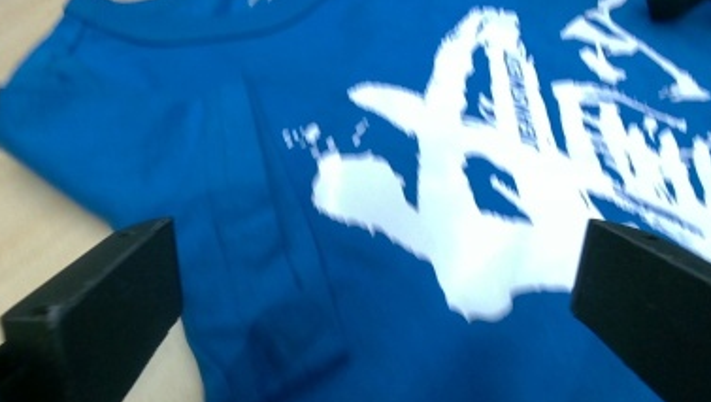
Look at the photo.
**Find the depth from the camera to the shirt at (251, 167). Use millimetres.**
roughly 153 mm

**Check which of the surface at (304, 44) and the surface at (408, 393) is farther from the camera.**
the surface at (304, 44)

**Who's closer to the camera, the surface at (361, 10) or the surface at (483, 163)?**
the surface at (483, 163)

